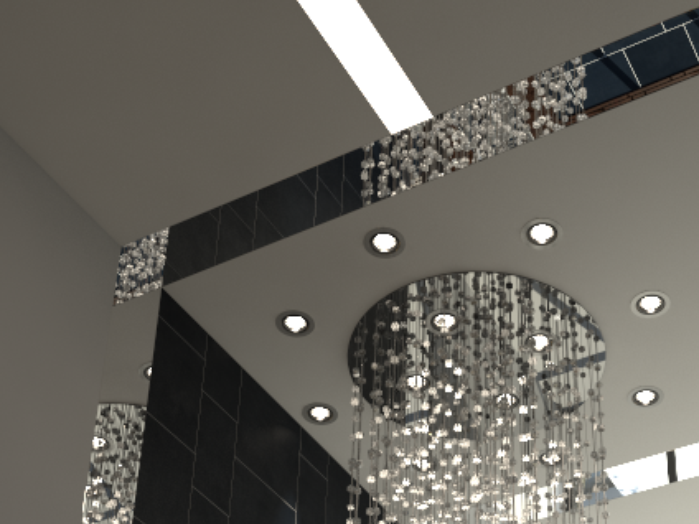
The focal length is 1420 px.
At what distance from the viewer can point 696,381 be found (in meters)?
7.37

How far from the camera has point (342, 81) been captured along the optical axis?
20.1 feet

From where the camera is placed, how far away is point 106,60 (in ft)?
20.1

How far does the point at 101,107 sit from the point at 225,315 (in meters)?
1.29

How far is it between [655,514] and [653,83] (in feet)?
10.3

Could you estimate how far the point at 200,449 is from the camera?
6.84m

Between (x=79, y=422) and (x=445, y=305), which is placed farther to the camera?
(x=445, y=305)

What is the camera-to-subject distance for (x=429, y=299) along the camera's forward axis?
276 inches

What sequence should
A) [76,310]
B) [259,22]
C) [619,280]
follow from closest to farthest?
[259,22] < [76,310] < [619,280]

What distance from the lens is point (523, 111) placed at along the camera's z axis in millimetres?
6185

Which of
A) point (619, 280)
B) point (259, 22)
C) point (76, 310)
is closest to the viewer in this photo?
point (259, 22)

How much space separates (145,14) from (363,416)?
2.57 metres

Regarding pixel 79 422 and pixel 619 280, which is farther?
pixel 619 280

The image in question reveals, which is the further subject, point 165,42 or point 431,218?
point 431,218

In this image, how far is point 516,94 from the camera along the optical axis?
613cm

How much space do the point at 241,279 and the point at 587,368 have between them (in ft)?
5.56

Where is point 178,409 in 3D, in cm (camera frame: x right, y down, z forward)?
(-80, 68, 680)

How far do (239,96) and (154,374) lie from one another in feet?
4.39

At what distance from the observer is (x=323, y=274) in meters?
6.94

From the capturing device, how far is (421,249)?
679cm

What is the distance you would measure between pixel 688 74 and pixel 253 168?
1858 mm

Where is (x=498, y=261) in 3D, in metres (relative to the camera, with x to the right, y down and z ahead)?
(0.69, 0.00, 6.82)

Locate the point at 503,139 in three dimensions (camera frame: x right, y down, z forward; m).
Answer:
(0.65, -0.49, 6.30)
